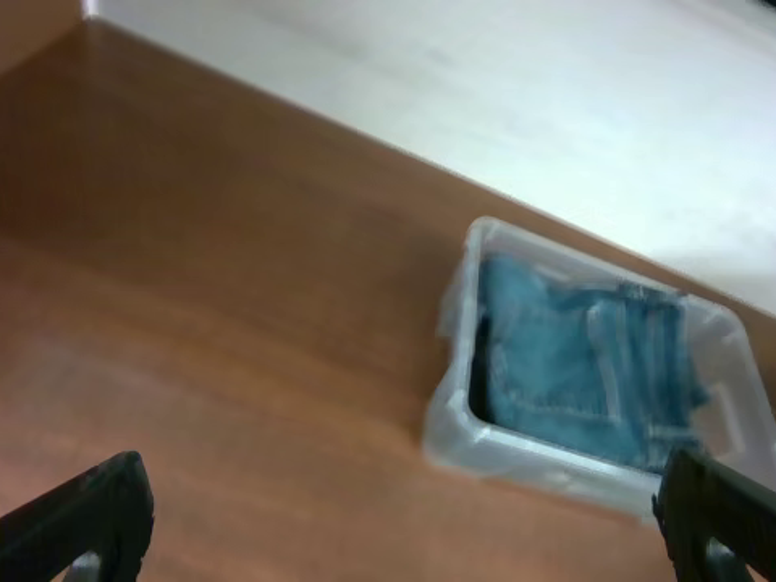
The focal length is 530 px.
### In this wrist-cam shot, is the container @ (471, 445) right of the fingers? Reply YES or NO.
YES

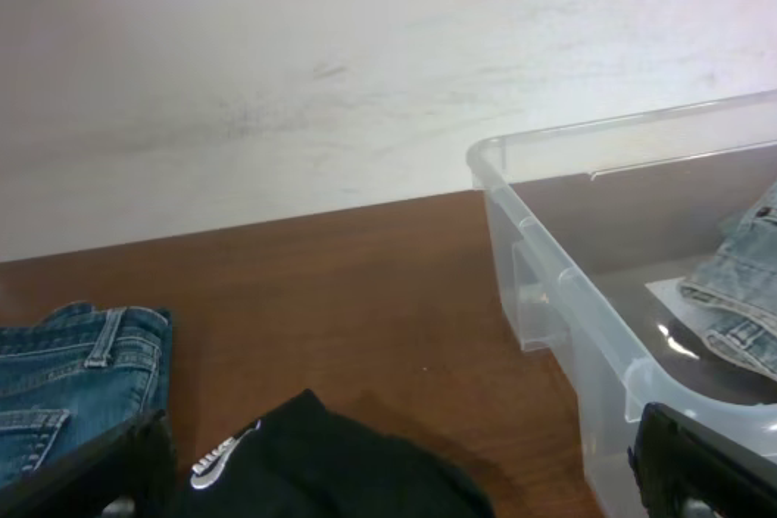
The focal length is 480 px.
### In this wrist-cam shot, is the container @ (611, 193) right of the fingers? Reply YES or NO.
YES

